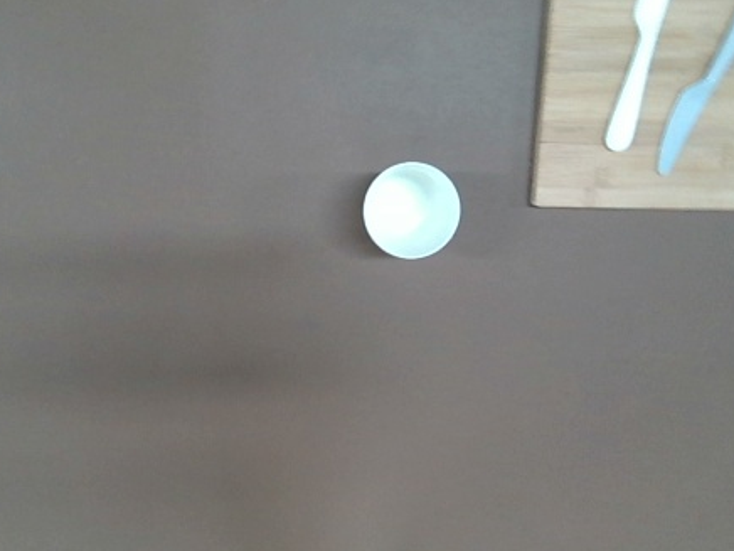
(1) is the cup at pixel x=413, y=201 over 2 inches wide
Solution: yes
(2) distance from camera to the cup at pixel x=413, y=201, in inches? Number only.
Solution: 22.9
